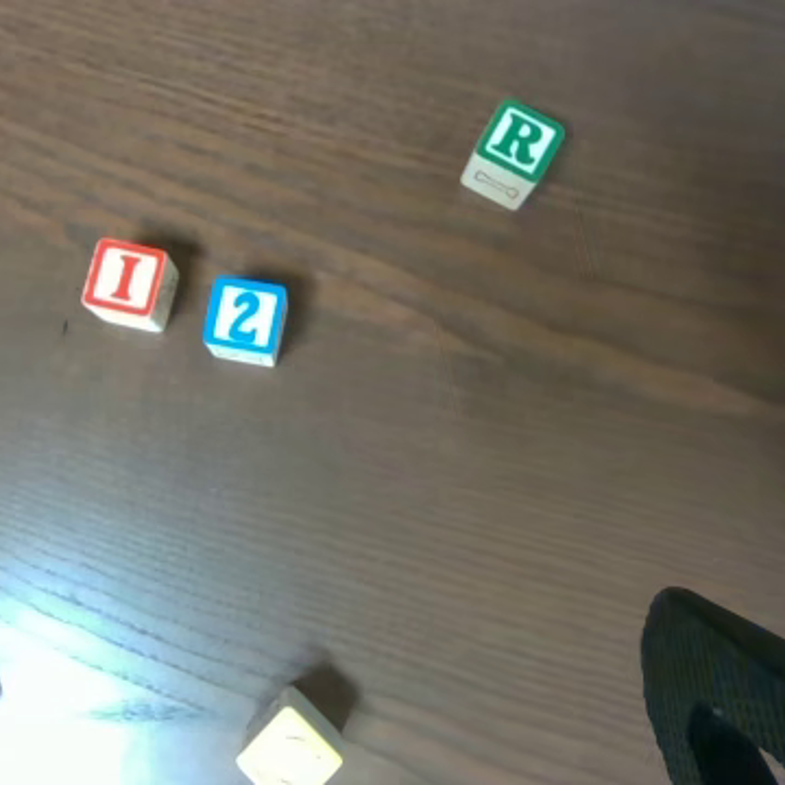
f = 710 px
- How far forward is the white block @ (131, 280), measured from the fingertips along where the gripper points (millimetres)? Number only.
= 214
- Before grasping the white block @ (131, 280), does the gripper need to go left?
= yes
